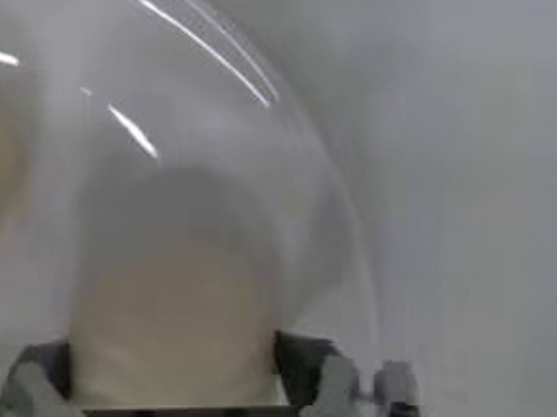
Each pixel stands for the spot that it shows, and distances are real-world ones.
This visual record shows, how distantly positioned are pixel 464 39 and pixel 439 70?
1.7 cm

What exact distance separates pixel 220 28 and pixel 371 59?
0.068 m

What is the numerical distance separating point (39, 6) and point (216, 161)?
84 mm

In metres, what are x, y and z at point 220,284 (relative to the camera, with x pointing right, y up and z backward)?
(-0.022, -0.027, -0.232)

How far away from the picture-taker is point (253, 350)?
0.230 metres

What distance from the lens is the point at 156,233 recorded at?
0.769ft

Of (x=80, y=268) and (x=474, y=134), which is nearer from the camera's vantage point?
(x=80, y=268)

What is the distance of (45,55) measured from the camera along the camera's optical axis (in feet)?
0.716

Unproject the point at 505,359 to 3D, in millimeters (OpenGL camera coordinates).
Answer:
(90, -62, -279)

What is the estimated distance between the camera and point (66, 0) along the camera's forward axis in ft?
0.706

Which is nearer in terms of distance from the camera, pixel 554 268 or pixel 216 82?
pixel 216 82

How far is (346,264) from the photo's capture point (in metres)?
0.246

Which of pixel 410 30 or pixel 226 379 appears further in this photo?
pixel 410 30

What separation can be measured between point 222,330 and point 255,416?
0.066 m

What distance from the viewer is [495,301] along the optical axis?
0.278 metres

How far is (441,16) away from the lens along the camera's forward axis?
27.3cm

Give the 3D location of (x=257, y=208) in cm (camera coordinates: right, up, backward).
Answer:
(-0.9, 0.0, -24.2)

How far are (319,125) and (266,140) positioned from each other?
2.8cm

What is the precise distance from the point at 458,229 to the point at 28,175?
6.73 inches

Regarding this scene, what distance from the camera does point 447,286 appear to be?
0.272 meters

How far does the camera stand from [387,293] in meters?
0.264
